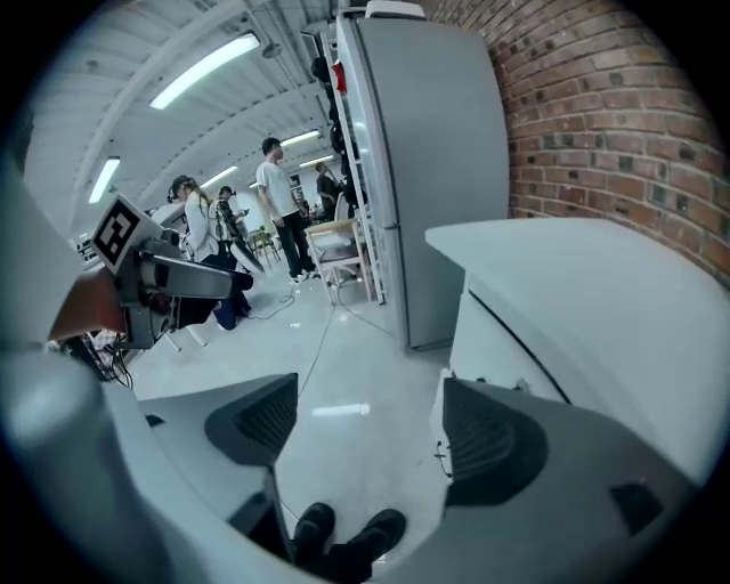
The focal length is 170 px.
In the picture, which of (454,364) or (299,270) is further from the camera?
(299,270)

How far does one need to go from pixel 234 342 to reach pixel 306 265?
128.8 centimetres

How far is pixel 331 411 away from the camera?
71.9cm

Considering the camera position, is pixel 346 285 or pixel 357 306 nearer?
pixel 357 306

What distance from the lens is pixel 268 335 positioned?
132.1 centimetres

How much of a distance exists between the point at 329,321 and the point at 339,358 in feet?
1.33

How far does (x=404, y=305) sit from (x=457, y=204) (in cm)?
46.1

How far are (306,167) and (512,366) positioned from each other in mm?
5052

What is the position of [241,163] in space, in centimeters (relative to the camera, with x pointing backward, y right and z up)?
(-285.4, -284.2, 292.9)

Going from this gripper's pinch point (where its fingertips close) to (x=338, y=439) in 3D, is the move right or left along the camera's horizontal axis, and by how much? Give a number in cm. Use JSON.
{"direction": "left", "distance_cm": 11.2}

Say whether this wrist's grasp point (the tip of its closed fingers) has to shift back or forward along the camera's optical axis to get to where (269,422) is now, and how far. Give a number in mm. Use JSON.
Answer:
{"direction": "back", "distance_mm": 49}

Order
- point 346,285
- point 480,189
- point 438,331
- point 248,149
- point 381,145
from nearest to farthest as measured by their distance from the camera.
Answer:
1. point 381,145
2. point 480,189
3. point 438,331
4. point 346,285
5. point 248,149

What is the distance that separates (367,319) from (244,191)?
4.33 metres

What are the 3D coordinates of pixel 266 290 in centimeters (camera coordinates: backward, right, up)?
(-220.2, -139.0, 2.1)

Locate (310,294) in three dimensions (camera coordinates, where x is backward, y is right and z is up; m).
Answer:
(-1.790, -0.590, -0.033)

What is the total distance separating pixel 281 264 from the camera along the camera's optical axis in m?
3.14

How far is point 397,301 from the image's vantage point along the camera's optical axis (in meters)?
0.73

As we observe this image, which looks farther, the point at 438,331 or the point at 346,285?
the point at 346,285

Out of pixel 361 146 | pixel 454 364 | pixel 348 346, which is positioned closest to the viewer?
pixel 454 364

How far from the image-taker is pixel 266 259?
3.29 m

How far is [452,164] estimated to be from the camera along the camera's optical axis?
473 millimetres

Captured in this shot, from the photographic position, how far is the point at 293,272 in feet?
7.06

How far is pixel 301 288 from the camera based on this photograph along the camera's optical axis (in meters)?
2.00

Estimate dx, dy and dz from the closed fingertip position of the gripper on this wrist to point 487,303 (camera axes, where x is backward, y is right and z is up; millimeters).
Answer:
(-90, 166, 37)

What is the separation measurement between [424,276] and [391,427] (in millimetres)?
651

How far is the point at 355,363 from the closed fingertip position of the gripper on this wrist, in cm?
91.2

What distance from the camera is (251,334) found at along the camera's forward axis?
1.37 meters
